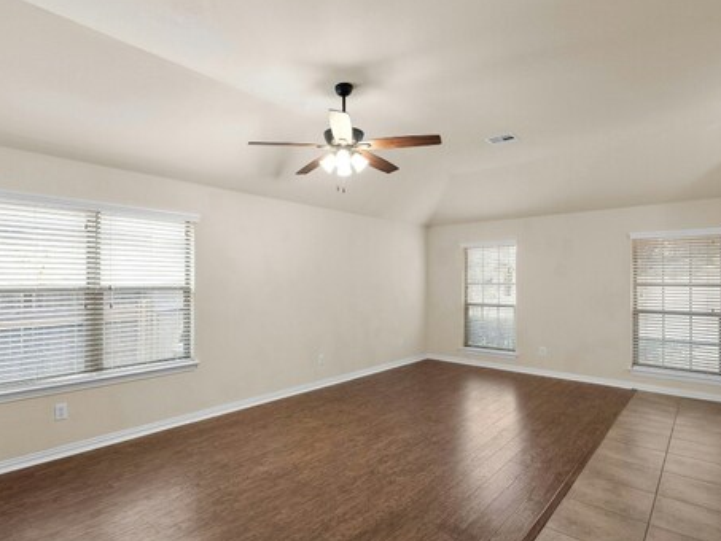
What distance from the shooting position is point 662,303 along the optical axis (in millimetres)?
5773

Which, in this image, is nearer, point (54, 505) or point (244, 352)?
point (54, 505)

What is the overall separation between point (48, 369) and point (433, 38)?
3777 mm

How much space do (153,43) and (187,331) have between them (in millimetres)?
2706

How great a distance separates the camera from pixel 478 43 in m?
2.63

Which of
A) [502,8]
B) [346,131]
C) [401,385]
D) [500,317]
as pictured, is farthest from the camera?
[500,317]

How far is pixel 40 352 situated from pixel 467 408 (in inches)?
167

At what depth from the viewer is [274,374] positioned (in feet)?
16.3

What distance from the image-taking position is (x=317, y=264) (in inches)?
219

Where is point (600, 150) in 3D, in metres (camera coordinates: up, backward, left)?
(1.34, -4.91, -2.66)

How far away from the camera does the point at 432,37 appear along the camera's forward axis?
2.54 m

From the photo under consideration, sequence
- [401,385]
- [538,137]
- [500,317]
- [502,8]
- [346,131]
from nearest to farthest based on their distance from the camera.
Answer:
[502,8]
[346,131]
[538,137]
[401,385]
[500,317]

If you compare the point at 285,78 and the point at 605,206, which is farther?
the point at 605,206

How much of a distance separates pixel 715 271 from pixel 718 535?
4.00m

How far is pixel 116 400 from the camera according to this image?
3.55 meters

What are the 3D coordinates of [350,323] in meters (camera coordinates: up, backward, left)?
(-0.79, -6.06, 0.17)

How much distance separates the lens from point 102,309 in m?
3.51

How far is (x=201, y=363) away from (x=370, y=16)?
3.50m

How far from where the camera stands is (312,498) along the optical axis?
2744mm

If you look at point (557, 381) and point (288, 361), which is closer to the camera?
point (288, 361)

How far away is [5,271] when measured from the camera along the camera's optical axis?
9.64ft

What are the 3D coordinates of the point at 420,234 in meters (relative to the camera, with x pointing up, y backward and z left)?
(0.63, -7.59, -1.05)

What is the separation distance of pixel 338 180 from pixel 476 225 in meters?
3.07
